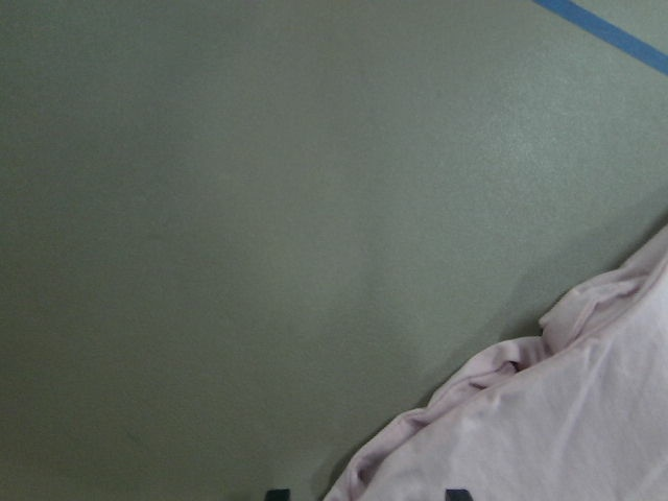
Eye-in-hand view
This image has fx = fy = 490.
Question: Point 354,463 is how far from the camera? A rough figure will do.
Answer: 7 inches.

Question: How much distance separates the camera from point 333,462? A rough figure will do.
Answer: 7 inches.

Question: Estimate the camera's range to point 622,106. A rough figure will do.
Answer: 8 inches.

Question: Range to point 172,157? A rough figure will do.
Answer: 7 inches.

